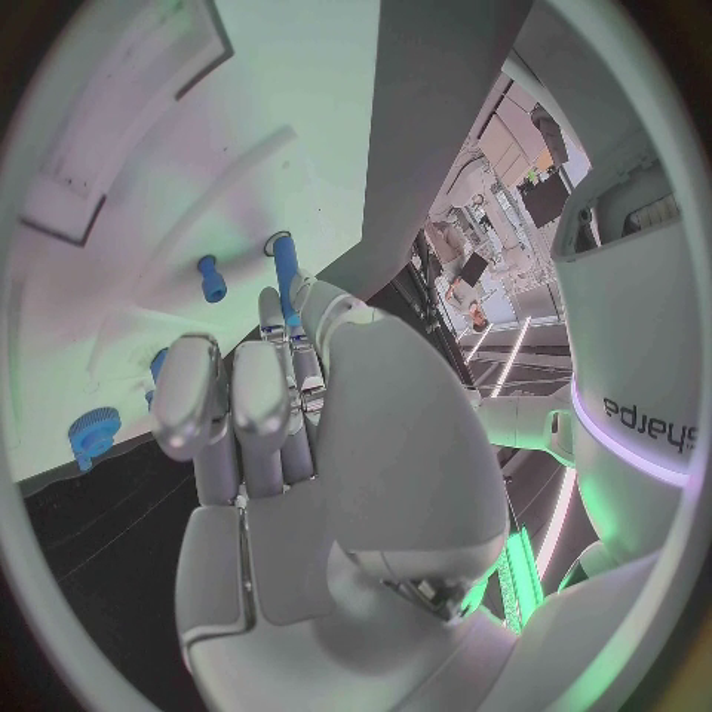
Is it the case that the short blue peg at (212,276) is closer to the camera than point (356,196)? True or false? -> True
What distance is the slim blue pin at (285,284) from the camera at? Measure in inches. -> ~4.9 inches
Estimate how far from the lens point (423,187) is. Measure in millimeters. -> ~216 millimeters
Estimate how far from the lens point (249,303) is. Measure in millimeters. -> ~178 millimeters
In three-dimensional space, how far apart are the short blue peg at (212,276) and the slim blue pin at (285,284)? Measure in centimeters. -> ~4.6 centimeters
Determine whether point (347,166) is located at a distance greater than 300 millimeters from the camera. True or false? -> False
